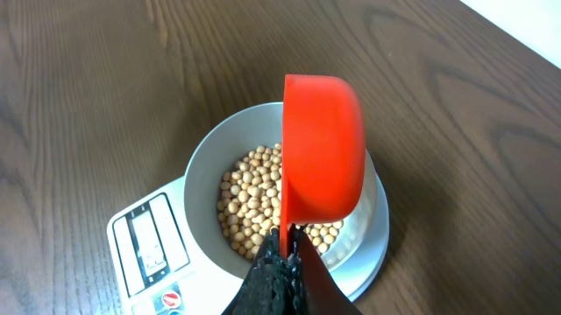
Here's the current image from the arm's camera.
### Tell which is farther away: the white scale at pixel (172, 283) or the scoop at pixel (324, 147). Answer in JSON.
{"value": "white scale"}

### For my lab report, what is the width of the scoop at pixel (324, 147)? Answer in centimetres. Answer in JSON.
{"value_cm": 2.7}

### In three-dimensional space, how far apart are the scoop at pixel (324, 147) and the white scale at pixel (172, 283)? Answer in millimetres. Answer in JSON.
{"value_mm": 188}

